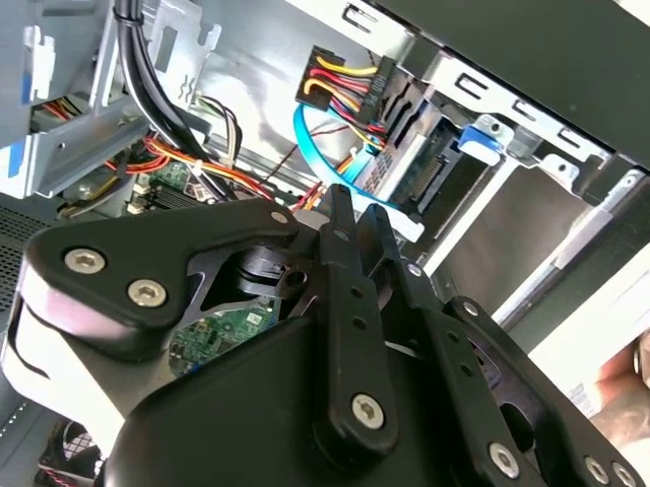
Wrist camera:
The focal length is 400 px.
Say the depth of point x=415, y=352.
9.5cm

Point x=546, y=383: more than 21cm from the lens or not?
Nope

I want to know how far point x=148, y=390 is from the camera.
6.6cm

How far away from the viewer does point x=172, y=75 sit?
24.9cm

